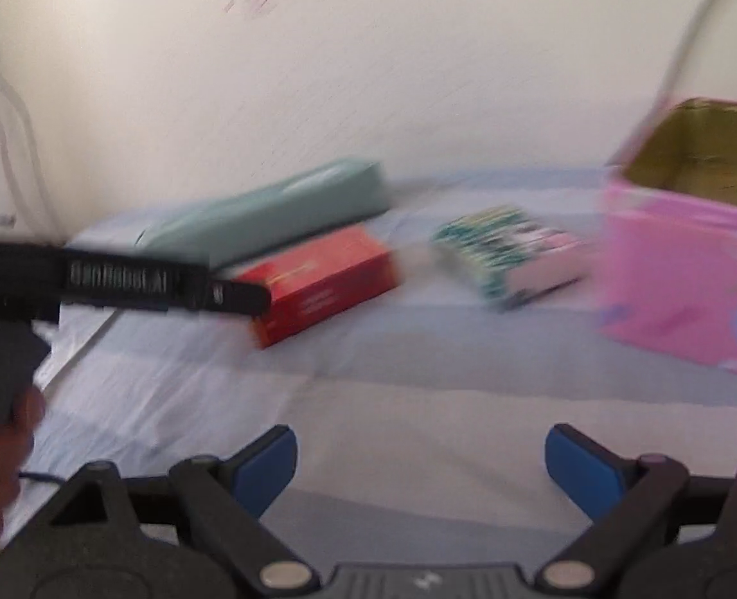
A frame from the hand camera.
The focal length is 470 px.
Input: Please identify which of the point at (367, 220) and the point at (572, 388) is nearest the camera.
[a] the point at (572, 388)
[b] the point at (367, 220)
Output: a
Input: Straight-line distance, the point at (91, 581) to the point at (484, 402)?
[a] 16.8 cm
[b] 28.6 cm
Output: a
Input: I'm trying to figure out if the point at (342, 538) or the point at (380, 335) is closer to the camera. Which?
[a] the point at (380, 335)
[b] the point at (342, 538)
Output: b
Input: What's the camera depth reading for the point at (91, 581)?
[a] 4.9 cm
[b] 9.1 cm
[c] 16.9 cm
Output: a
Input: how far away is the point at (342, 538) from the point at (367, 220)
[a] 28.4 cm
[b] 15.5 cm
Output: a
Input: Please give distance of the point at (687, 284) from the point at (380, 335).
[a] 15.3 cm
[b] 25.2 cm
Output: a
